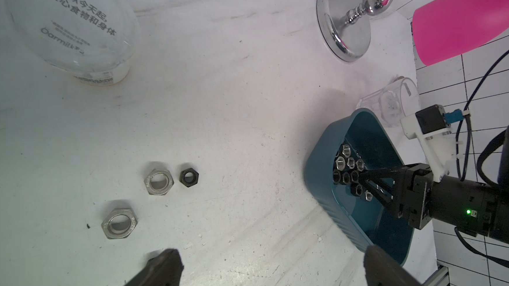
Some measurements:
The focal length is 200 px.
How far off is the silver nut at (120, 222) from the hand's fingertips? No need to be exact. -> 16 centimetres
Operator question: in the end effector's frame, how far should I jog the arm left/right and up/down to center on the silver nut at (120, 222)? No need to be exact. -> left 14 centimetres, down 6 centimetres
